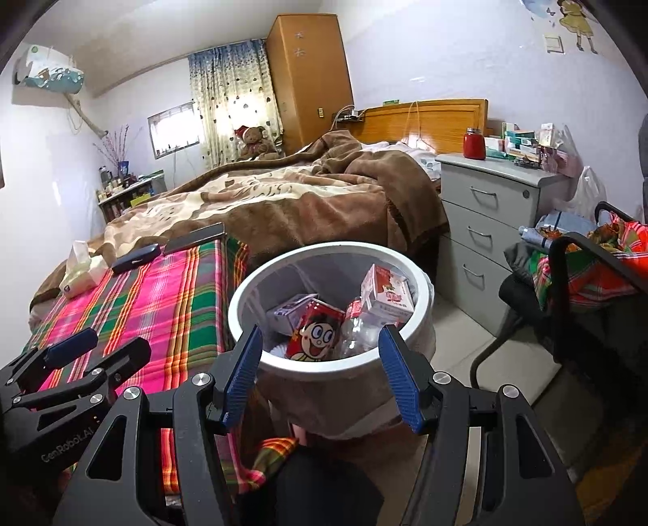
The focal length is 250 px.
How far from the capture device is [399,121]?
1306mm

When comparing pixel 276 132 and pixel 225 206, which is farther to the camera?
pixel 276 132

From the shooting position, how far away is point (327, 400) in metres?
0.22

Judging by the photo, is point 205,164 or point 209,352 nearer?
point 209,352

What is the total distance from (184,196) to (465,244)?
4.781 feet

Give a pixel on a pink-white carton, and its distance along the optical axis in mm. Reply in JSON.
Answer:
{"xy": [386, 293], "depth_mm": 264}

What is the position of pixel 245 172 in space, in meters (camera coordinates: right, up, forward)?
(-0.488, 0.658, 1.558)

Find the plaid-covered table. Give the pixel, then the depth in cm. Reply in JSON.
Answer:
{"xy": [161, 299], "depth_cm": 33.9}

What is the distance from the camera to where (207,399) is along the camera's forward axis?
7.0 centimetres

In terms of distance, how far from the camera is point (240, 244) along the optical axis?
0.60 metres

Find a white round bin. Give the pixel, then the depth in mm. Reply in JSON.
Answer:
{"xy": [324, 366], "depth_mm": 197}

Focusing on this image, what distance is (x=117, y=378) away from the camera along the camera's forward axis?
90 millimetres

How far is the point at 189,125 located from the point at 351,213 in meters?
2.50

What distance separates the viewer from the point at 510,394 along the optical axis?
0.188ft

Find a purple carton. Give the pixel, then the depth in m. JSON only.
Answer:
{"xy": [290, 309], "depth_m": 0.343}

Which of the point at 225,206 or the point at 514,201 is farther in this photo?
the point at 225,206

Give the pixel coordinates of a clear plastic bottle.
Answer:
(360, 330)

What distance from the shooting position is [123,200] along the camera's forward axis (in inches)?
78.36

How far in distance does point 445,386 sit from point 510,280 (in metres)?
0.48

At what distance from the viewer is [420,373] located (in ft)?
0.26

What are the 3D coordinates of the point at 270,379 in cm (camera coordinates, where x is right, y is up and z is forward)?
(-4.8, -11.4, 23.6)

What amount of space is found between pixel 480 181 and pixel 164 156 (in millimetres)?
2909

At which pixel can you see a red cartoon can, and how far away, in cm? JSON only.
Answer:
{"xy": [312, 336], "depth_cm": 28.7}
